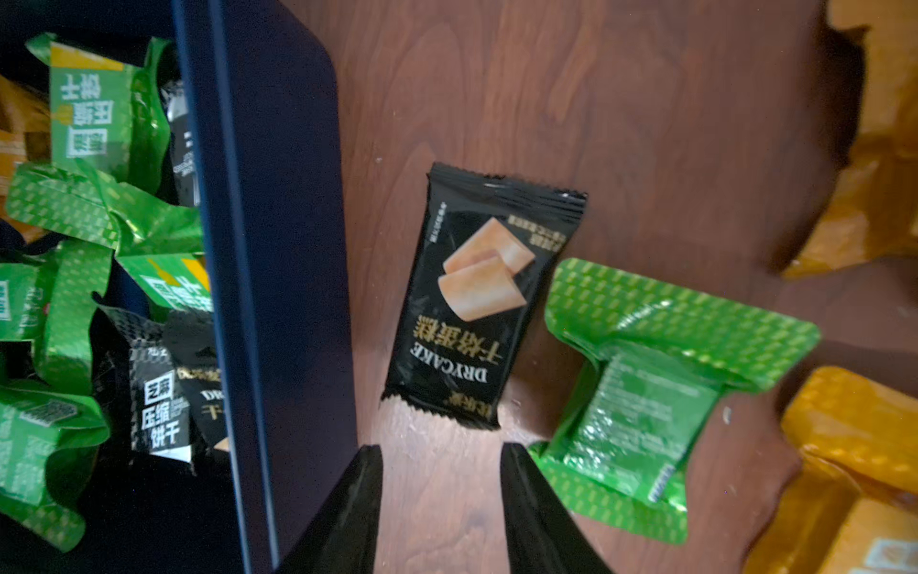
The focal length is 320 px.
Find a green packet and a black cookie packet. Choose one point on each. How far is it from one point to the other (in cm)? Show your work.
Green packet: pixel (674, 345), depth ≈ 10.0 cm
Black cookie packet: pixel (498, 228), depth ≈ 10.7 cm
Difference across the image ≈ 6.4 cm
Depth difference = 10.7 - 10.0 = 0.7 cm
Total distance = √(difference across the image² + depth difference²) = √(6.4² + 0.7²) = 6.4 cm
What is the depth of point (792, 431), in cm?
10.4
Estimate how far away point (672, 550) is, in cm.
12.5
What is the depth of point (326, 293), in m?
0.113
